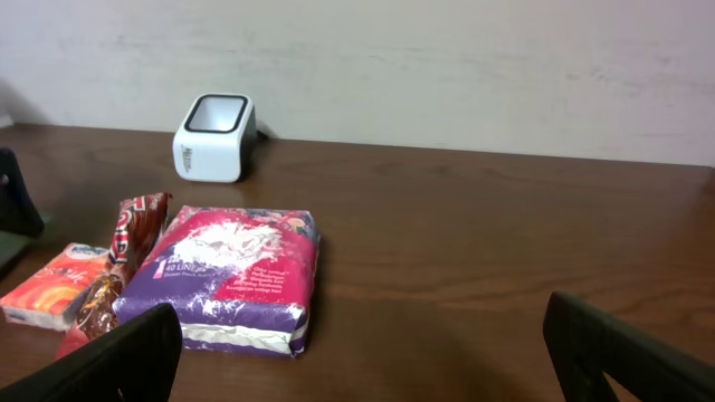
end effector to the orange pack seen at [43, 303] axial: 136 millimetres
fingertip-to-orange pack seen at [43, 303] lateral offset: 231 millimetres to the left
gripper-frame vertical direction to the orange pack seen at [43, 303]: down
